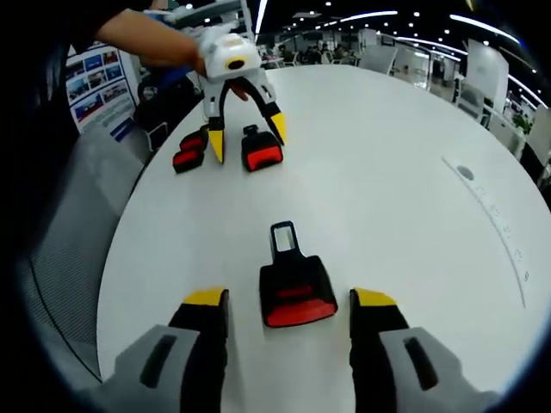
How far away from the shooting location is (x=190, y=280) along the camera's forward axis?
0.494 feet

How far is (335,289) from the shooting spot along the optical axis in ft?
0.429

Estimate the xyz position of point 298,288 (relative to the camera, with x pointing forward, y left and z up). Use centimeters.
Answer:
(10.6, -1.0, -4.9)

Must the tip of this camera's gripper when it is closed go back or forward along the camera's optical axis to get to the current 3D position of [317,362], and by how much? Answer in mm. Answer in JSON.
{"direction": "back", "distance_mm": 30}

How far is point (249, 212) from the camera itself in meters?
0.194

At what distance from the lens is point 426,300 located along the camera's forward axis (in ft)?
0.344

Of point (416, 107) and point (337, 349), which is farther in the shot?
point (416, 107)

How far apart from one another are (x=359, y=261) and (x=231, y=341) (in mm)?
126

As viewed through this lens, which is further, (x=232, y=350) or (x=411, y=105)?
(x=411, y=105)

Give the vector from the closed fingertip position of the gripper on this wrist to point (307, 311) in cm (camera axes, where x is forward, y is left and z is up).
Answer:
(-2.7, -1.1, 0.0)

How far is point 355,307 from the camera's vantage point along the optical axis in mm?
81

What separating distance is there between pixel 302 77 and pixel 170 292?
97.2cm

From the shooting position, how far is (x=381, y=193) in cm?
18.7

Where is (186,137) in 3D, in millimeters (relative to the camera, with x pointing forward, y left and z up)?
(303, 191, 145)

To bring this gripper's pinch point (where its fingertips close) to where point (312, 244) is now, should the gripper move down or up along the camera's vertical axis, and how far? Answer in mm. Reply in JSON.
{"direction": "up", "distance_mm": 31}

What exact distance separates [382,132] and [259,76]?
0.236 metres

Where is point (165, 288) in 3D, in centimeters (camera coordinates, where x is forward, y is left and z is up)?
(14.6, 12.0, -8.0)

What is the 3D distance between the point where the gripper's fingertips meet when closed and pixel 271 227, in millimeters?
59

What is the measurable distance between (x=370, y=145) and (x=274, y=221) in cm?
19.7

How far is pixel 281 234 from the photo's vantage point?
0.500 ft

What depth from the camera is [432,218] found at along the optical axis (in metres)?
0.153

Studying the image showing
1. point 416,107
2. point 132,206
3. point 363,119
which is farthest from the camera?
point 416,107

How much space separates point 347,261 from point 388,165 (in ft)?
0.516

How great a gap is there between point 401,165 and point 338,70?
3.610ft

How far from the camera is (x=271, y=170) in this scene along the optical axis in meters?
0.237

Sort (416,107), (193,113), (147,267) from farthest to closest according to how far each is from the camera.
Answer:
(193,113) > (416,107) > (147,267)

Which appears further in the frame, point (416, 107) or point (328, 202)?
point (416, 107)
